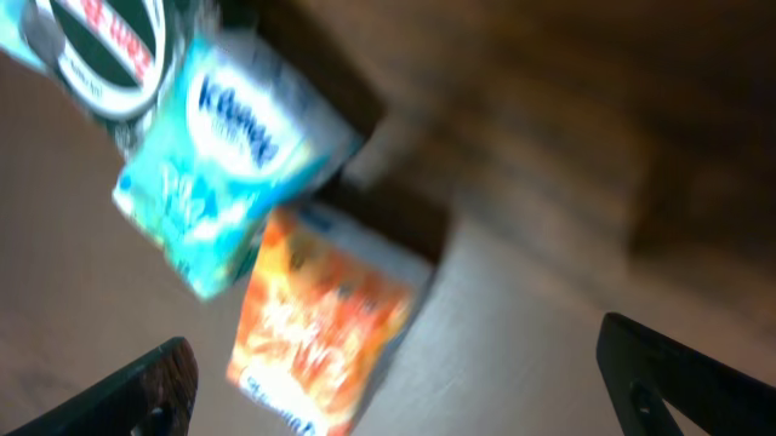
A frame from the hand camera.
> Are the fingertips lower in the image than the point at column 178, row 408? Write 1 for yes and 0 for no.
0
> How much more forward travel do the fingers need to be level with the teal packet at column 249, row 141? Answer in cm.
3.6 cm
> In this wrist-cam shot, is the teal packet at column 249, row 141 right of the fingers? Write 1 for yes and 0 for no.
0
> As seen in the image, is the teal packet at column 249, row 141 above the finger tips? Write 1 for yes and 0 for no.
1
